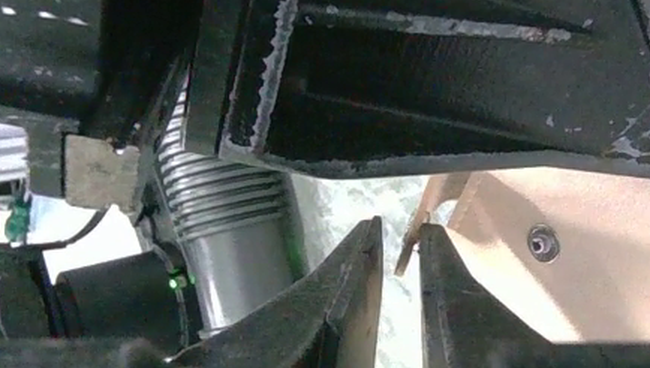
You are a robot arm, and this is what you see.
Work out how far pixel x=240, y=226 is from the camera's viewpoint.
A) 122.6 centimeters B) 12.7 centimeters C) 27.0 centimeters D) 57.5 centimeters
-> C
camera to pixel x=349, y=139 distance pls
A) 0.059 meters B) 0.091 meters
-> B
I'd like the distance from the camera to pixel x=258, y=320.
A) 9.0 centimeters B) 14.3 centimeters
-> A
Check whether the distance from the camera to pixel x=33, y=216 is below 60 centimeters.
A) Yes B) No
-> B
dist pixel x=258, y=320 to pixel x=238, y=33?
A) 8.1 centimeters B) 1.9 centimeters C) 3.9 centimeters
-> C
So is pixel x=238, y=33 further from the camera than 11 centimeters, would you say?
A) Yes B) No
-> B
